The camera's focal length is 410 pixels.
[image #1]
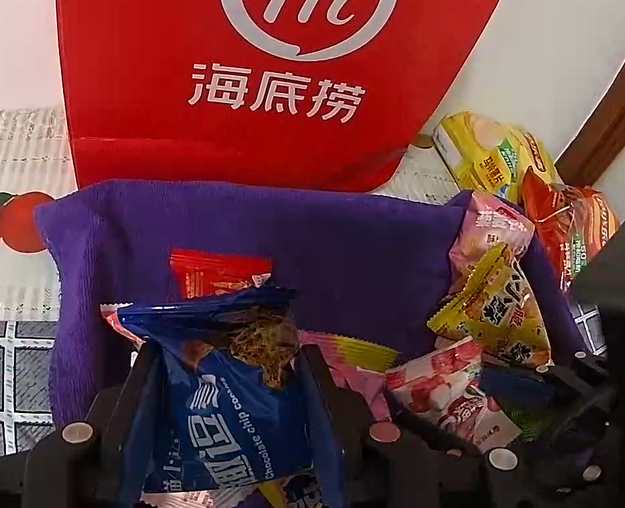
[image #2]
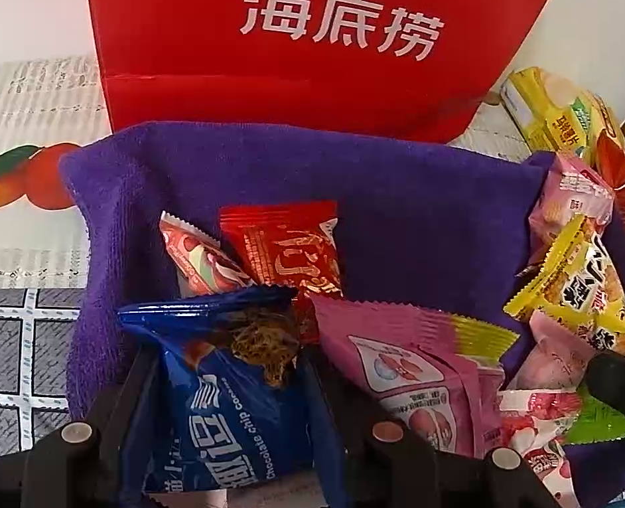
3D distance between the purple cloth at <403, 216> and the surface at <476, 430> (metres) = 0.125
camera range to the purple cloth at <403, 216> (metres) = 0.217
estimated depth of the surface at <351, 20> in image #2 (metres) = 0.164
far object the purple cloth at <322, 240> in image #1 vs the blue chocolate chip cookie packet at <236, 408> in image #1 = purple cloth
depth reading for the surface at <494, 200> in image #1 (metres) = 0.273
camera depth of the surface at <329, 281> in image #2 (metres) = 0.167
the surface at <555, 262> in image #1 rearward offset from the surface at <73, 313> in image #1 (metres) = 0.159
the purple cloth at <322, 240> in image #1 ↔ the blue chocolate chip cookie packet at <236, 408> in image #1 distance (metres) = 0.166
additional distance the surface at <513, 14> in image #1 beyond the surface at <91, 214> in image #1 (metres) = 0.150
